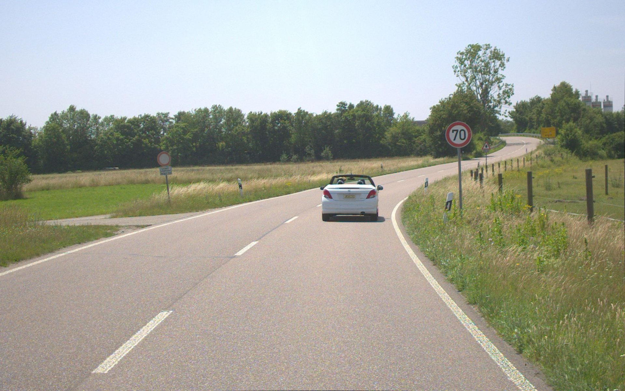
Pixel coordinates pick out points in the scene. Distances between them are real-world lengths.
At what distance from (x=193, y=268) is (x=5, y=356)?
830cm

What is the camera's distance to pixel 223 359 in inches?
367

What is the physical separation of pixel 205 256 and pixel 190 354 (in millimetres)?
10691

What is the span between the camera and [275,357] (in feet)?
31.1

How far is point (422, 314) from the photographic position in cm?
1228

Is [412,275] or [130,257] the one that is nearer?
[412,275]

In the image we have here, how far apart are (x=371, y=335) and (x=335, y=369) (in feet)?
5.74

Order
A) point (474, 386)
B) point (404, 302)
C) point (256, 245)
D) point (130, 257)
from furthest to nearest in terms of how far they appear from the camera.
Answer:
point (256, 245)
point (130, 257)
point (404, 302)
point (474, 386)

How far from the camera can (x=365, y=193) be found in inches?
1271

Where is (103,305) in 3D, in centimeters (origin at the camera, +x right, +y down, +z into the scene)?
(-242, 132, 1305)

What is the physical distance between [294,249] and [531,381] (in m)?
13.9

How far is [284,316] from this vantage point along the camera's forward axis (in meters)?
12.0

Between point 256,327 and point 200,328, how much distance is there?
0.57 m

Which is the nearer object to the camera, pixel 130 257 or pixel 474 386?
pixel 474 386

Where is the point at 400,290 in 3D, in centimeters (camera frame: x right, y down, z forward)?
(119, 129, 1463)

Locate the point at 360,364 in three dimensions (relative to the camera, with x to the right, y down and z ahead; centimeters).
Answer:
(41, 140, 911)

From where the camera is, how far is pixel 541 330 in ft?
33.2

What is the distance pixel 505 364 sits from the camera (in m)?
9.16

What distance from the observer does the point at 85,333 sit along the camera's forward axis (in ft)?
35.6

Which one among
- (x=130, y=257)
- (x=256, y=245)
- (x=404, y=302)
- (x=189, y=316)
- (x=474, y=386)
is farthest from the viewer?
(x=256, y=245)

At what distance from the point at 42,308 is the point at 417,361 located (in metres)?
5.37

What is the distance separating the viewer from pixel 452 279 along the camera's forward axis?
636 inches

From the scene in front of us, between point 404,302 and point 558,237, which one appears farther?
point 558,237
